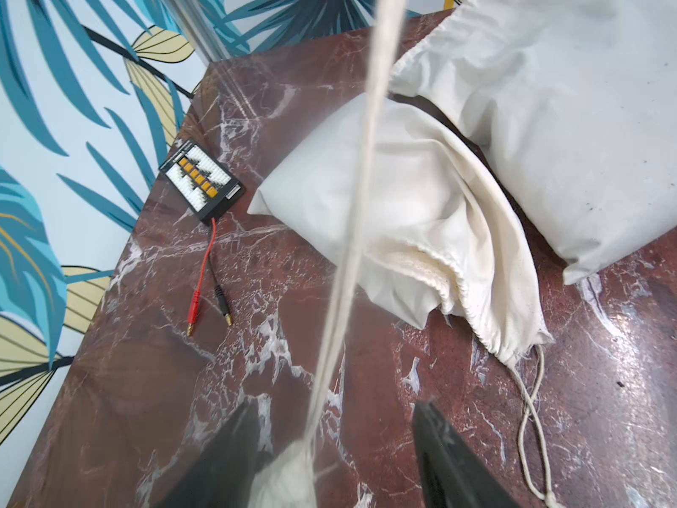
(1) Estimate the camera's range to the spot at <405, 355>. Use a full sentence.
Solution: The z-distance from the camera to the spot at <405, 355> is 9.7 inches.
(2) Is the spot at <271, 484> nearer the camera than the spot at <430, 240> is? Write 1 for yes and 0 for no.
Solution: 0
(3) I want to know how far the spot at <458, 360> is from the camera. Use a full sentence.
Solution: The spot at <458, 360> sits 9.2 inches from the camera.
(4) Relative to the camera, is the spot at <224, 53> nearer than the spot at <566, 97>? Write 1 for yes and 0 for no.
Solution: 0
